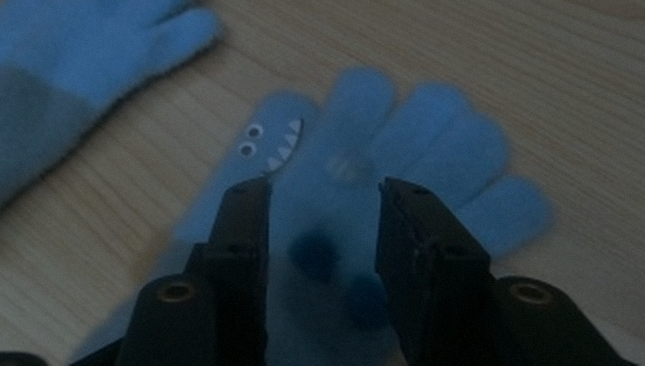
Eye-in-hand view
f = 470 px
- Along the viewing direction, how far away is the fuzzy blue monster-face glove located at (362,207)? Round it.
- It's about 0.13 m away.
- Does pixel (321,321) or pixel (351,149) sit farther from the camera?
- The more distant is pixel (351,149).
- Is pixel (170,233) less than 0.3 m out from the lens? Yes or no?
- Yes.
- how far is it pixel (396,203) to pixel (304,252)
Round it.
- approx 0.04 m
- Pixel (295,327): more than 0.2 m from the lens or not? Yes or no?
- No.
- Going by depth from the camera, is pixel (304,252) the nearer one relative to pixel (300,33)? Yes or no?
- Yes.
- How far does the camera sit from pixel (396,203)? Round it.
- It's about 0.09 m away.
